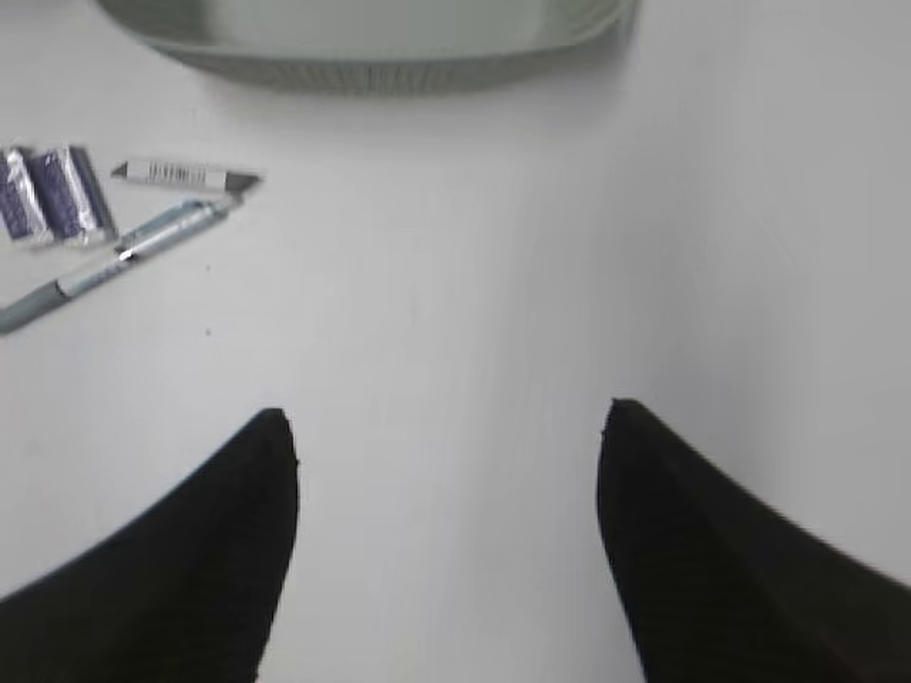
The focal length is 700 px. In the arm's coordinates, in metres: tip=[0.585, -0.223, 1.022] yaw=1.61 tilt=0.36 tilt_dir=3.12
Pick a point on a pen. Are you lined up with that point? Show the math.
Pen: pixel (114, 263)
Going straight down, the gripper lands at: (431, 332)
Gap right in the picture ≈ -0.152 m
Gap up in the picture ≈ 0.036 m
Picture right, in the arm's axes = (cos(yaw), sin(yaw)) = (cos(1.61), sin(1.61)) = (-0.039, 0.999)
Picture up, in the arm's axes = (-sin(yaw), cos(yaw)) = (-0.999, -0.039)
Move = gap right · picture right + gap up · picture up = -0.152 · (-0.039, 0.999) + 0.036 · (-0.999, -0.039) = (-0.030, -0.153) m
Goal = tip + move = (0.585, -0.223) + (-0.030, -0.153) = (0.555, -0.376) m
Distance to move = √((-0.030)² + (-0.153)²) = 0.156 m
Lined up (within 0.02 m)? 0.156 ≥ 0.02, so no
